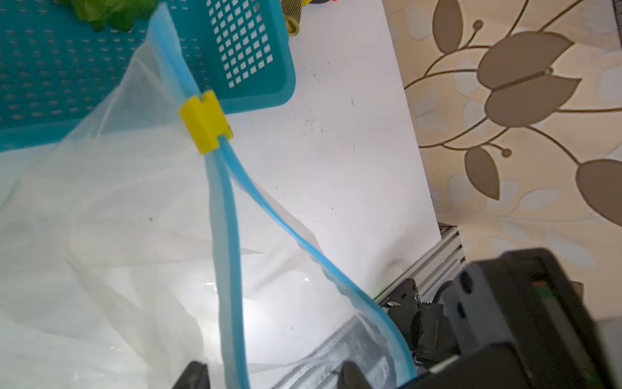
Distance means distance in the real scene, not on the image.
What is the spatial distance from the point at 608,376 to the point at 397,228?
519mm

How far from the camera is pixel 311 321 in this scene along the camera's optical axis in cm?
45.3

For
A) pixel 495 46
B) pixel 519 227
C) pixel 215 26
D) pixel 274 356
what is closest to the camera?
pixel 215 26

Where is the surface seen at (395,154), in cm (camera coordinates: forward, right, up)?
(63.1, 16.0, 7.3)

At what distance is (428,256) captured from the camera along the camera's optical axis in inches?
26.36

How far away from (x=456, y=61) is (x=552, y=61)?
0.491ft

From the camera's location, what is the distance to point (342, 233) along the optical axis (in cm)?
51.4

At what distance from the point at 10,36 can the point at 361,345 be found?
1.881ft

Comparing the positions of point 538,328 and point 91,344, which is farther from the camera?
point 91,344

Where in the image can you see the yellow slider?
(205, 120)

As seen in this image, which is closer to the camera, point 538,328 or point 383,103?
point 538,328

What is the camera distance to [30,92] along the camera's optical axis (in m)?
0.259

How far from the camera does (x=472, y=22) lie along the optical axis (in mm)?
630

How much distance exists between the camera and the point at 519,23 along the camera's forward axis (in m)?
0.587

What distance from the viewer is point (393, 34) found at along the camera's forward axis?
2.398 feet

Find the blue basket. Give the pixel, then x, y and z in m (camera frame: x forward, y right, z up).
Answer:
(35,131), at (0.183, -0.182, 0.039)

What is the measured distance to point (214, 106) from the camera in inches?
4.75

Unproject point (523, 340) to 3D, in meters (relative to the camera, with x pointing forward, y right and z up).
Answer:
(0.103, 0.064, -0.042)

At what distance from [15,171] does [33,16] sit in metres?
0.140
